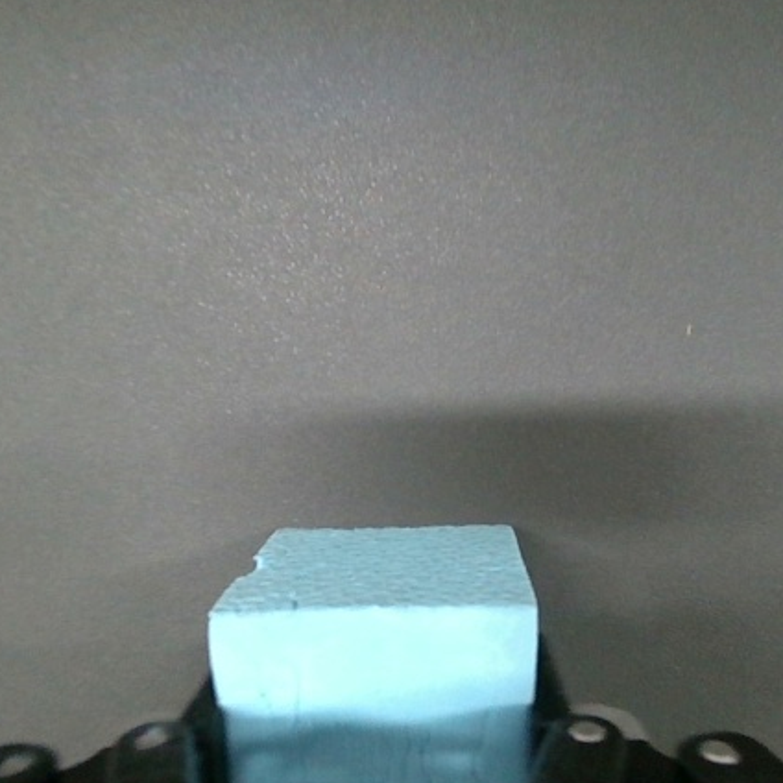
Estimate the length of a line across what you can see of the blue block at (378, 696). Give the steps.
Real size ≈ 5.5 cm
Endpoints: (218, 696), (532, 696)
Size in pixels = 532 − 218 = 314 px
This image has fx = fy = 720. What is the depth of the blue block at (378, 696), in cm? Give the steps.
Distance = focal length × real size / size in pixels = 720 × 5.5 / 314 = 12.6 cm
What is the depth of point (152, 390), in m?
0.17
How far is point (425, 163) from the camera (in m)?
0.17
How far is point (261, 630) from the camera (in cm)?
12.3
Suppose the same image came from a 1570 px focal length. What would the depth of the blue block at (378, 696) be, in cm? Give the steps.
Distance = focal length × real size / size in pixels = 1570 × 5.5 / 314 = 27.5 cm
